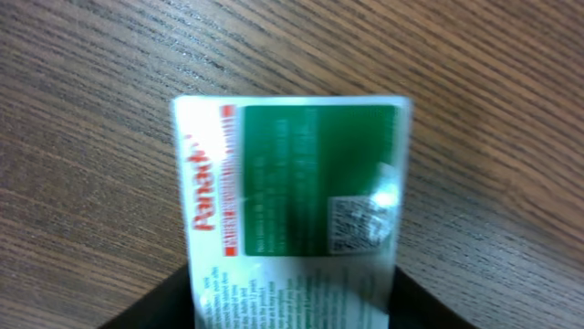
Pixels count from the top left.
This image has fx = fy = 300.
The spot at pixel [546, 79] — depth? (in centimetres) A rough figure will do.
9
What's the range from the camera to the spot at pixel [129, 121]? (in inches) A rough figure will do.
4
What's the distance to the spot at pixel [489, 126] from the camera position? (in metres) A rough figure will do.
0.10
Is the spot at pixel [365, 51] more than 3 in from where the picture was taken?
yes
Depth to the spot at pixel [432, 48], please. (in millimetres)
92
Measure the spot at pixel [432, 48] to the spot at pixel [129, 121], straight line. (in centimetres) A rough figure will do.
10
